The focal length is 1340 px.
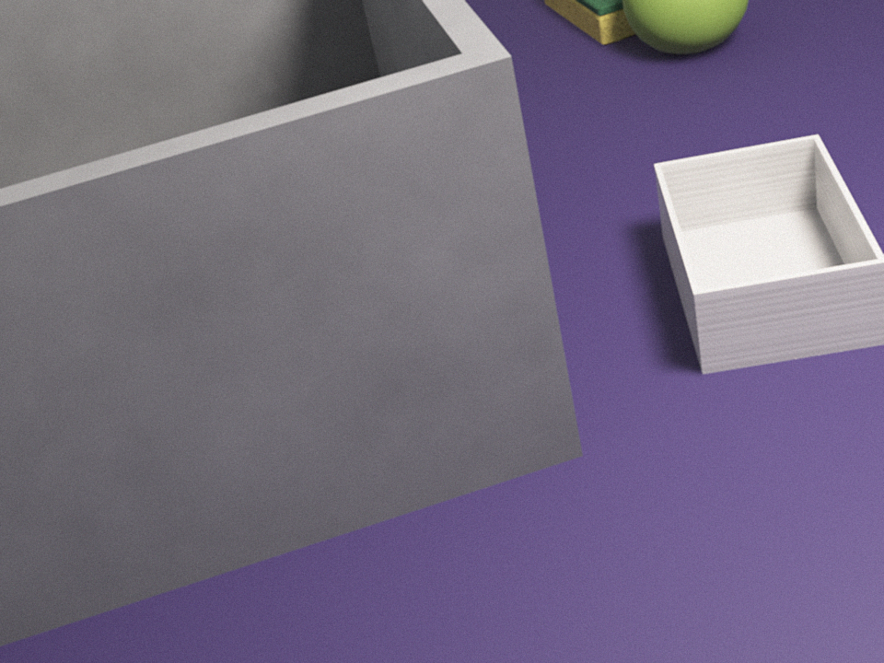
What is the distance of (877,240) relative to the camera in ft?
1.983

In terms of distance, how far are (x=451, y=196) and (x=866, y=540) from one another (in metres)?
0.185

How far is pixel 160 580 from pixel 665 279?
26.2 centimetres

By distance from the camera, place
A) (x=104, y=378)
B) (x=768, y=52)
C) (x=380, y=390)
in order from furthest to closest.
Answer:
(x=768, y=52), (x=380, y=390), (x=104, y=378)

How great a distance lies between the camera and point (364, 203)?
0.444 meters

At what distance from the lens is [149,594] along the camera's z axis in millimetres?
507

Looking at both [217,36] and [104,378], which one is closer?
[104,378]

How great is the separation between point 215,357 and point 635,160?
32.2cm

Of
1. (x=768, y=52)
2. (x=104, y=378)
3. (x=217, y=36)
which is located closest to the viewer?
(x=104, y=378)

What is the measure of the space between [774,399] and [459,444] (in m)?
0.128

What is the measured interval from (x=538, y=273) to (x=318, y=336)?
81 mm

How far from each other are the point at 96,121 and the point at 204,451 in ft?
0.820

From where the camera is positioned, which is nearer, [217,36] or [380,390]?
[380,390]

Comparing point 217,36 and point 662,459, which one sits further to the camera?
point 217,36

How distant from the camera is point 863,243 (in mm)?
546

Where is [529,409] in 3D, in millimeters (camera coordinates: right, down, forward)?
(33, 29, 506)

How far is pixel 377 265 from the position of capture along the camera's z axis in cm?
45.7

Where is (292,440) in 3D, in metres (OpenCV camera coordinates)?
(-0.054, 0.040, 0.486)

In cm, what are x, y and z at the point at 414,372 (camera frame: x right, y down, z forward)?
(-1.0, 1.5, 48.4)

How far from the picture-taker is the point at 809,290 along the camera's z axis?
20.81 inches

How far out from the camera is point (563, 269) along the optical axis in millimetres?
636

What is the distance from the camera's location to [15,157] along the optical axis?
66.2cm

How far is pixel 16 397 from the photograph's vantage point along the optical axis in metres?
0.449
